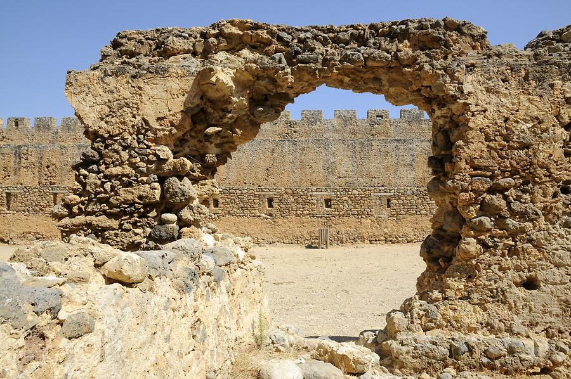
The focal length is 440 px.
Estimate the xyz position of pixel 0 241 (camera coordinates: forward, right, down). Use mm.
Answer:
(17812, -11632, 2140)

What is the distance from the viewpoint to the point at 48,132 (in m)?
18.2

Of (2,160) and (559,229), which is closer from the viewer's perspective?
(559,229)

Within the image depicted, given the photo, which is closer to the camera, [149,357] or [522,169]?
[149,357]

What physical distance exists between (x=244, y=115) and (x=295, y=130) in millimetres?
11676

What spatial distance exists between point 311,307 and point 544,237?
4.68 metres

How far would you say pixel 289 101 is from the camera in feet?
19.1

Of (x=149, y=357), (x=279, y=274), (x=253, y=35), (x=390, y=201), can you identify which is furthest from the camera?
(x=390, y=201)

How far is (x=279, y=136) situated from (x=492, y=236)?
1317cm

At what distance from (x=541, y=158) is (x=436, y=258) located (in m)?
1.59

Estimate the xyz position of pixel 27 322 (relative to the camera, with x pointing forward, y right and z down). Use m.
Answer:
(1.82, -1.08, 0.56)

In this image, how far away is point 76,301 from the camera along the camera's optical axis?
2156mm

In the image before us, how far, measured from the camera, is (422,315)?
4.66 metres

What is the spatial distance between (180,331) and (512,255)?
3.51 m

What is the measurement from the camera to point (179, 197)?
525 cm

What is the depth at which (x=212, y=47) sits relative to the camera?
5.53 metres

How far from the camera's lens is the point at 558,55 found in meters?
4.89

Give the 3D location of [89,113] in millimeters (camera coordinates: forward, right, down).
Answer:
(5379, -2416, -936)

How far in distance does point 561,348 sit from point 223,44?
16.7ft

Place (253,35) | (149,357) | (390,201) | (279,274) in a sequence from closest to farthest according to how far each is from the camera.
(149,357) < (253,35) < (279,274) < (390,201)

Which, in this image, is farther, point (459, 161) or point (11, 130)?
point (11, 130)

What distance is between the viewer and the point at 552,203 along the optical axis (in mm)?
4594

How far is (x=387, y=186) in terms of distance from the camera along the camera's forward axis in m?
16.9
